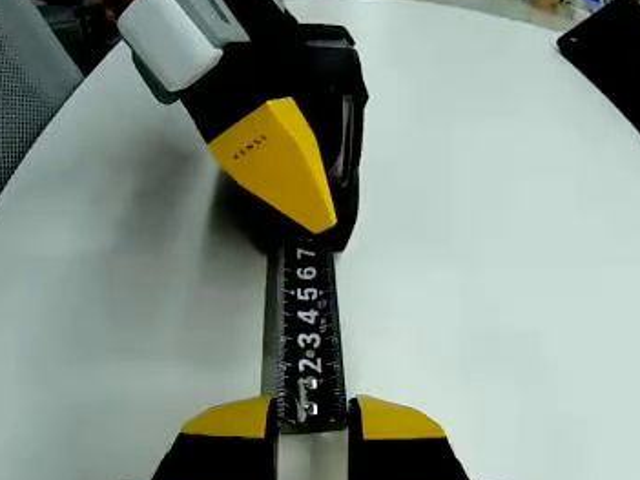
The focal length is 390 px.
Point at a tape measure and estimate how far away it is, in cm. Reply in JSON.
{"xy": [307, 380], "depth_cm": 11.8}
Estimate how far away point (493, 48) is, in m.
0.383
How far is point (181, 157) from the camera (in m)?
0.230
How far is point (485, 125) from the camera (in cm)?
26.8
